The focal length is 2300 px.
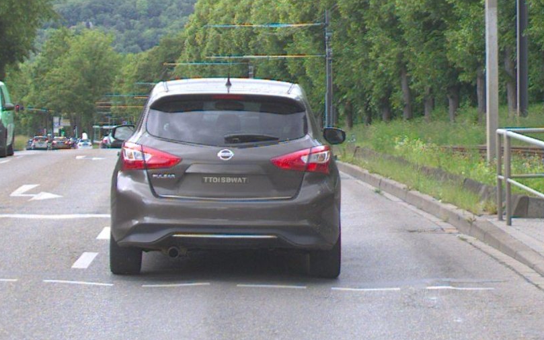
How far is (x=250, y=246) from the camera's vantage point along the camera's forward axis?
54.4ft

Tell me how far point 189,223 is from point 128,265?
81cm

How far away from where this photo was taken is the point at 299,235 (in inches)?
654

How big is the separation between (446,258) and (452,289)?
7.92ft

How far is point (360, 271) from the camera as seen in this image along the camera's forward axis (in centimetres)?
1715

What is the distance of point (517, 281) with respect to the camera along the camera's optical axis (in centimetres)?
1774

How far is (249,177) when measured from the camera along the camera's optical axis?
656 inches

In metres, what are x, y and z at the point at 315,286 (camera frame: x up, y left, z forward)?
(-0.86, -0.32, 17.24)

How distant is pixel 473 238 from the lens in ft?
72.4

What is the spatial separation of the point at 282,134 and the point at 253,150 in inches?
11.9

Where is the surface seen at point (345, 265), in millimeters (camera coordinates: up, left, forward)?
(-700, -542, 17051)

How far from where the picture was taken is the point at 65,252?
19.6 metres

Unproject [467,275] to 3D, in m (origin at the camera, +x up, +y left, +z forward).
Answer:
(-0.82, -1.54, 18.13)

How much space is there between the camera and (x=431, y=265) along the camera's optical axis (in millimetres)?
19129

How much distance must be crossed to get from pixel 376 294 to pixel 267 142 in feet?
4.48

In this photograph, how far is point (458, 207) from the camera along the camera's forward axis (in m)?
25.5
